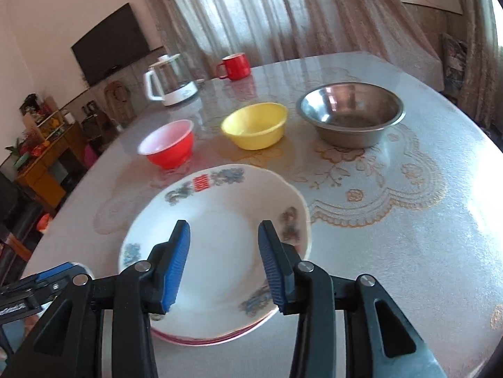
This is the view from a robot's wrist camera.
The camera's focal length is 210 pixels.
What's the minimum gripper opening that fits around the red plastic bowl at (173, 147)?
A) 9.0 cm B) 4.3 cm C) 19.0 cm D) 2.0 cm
A)
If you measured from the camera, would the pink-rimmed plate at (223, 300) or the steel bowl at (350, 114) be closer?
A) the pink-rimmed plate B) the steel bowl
A)
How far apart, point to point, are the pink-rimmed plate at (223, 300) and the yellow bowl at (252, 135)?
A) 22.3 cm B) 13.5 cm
A)
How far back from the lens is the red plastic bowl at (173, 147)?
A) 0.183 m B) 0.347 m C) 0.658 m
B)
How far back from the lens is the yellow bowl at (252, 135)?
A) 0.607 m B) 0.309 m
B)
